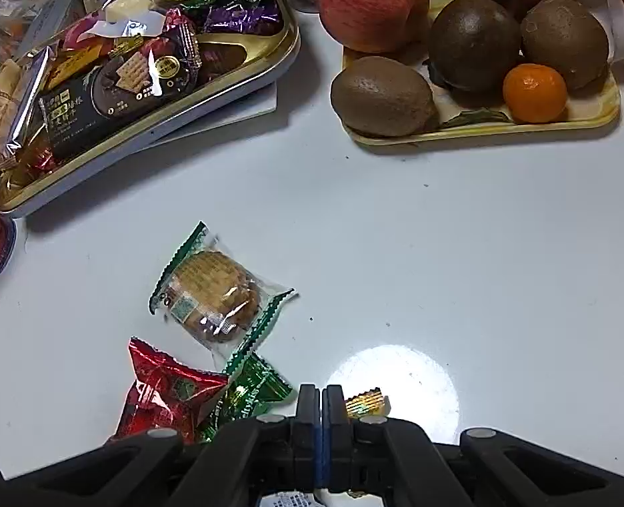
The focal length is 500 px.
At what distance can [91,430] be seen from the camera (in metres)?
0.298

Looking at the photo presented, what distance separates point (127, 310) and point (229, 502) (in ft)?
0.951

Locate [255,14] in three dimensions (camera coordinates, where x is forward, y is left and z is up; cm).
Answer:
(33.5, 4.2, 17.6)

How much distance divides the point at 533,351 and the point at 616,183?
0.117m

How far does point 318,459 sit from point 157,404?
7.16 inches

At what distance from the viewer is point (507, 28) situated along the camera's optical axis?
265 mm

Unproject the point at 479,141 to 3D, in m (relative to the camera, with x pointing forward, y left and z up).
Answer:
(0.297, -0.105, 0.071)

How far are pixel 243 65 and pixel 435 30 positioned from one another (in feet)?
0.419

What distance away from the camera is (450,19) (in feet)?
0.902

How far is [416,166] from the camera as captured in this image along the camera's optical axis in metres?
0.304

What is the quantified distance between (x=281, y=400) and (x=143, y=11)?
305mm

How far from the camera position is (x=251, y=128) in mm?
363

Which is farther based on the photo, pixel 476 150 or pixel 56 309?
pixel 56 309

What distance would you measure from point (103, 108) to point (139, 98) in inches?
1.22

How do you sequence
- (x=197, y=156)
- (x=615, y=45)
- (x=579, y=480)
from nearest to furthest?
(x=579, y=480), (x=615, y=45), (x=197, y=156)

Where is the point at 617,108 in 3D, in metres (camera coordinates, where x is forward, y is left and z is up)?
(0.260, -0.190, 0.093)

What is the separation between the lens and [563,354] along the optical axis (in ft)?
0.750

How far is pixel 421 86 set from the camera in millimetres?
279

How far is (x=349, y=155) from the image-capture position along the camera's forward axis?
32.3 cm

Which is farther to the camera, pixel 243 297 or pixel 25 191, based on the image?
pixel 25 191

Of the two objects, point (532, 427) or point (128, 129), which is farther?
point (128, 129)

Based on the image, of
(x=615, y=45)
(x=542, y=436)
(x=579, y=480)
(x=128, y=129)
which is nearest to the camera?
(x=579, y=480)

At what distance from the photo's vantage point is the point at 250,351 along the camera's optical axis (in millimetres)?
280
